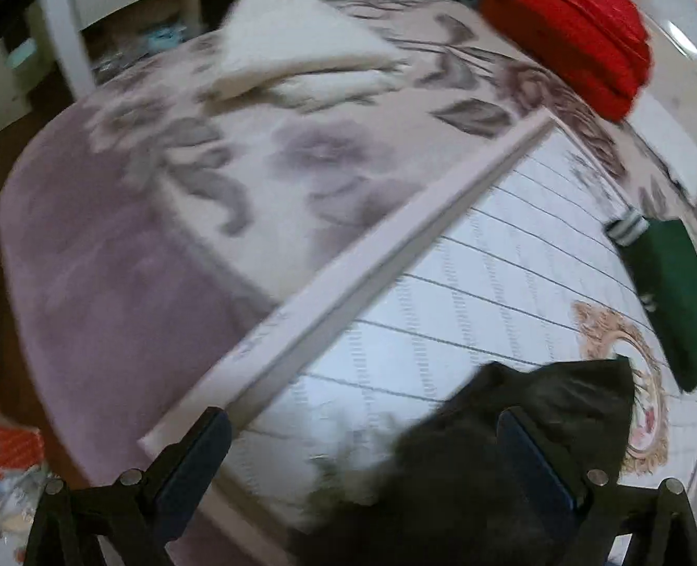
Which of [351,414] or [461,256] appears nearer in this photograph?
[351,414]

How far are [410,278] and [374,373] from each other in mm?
104

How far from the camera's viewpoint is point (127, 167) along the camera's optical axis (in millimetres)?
298

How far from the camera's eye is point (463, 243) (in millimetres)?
346

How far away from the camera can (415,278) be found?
31.6 cm

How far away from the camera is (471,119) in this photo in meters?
0.456

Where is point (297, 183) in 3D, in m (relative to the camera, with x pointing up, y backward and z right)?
(0.109, -0.332, -0.055)

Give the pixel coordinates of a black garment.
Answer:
[472,488]

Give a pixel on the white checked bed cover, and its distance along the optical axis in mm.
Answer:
(466,285), 324 mm

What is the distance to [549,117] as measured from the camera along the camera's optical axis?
0.555 m

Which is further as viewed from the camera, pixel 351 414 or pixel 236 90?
pixel 236 90

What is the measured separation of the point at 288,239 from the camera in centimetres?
30.5

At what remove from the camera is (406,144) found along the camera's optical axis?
1.282 feet

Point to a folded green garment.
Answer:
(675, 295)

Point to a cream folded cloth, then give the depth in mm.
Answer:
(289,50), 323 mm

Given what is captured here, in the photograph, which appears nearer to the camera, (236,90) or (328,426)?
(328,426)

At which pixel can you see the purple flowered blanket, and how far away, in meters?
[154,222], 0.284 meters

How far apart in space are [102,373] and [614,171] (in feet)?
3.432

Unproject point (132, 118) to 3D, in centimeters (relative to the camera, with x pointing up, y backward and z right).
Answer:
(24.0, -32.6, -30.4)

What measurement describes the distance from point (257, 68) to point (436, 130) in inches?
10.39

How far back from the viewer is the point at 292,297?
0.933ft

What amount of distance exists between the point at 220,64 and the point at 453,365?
0.448 metres
